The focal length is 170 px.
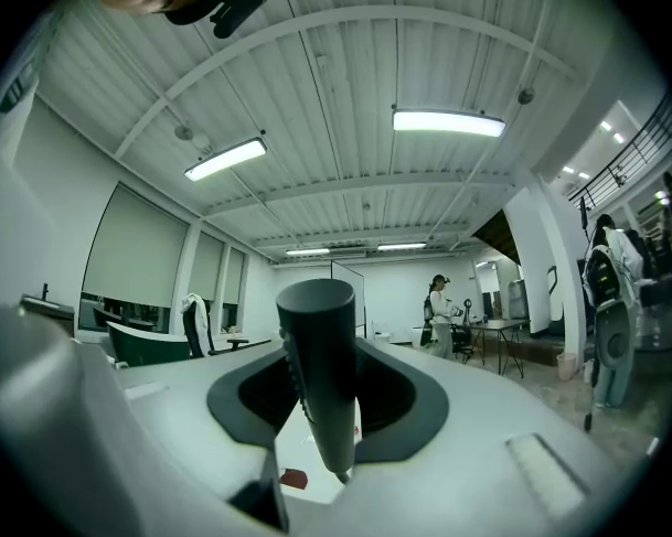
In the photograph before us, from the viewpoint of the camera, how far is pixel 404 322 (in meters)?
4.50

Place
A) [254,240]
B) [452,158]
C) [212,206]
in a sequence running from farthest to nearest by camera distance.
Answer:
[254,240]
[212,206]
[452,158]

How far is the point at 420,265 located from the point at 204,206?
567.5cm

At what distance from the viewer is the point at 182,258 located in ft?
8.04

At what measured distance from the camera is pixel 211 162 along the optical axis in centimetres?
136.3

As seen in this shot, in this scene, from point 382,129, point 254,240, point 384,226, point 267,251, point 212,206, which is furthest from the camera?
point 267,251

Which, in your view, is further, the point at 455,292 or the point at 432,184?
the point at 455,292

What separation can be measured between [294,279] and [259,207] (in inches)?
113.84

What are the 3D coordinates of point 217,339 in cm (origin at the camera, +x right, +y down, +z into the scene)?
(-259.8, 160.1, 310.7)

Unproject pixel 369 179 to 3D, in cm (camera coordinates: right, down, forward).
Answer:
(47.3, -125.4, 214.7)

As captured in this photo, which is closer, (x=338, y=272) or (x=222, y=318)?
(x=338, y=272)

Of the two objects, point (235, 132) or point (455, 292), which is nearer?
point (235, 132)

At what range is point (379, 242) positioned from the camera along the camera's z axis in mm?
4424

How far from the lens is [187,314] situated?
117.2cm

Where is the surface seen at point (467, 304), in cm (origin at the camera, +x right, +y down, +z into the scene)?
(265.6, 76.6, 287.7)

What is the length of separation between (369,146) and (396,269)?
3.81 meters

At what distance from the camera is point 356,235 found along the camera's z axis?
3.79 meters

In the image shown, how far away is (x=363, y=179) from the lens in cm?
216.2

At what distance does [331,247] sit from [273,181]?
2.63 metres

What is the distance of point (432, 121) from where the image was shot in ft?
3.39

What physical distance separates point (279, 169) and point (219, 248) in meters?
2.62

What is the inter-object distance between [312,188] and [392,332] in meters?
4.21

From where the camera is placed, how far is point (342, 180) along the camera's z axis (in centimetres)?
222.2
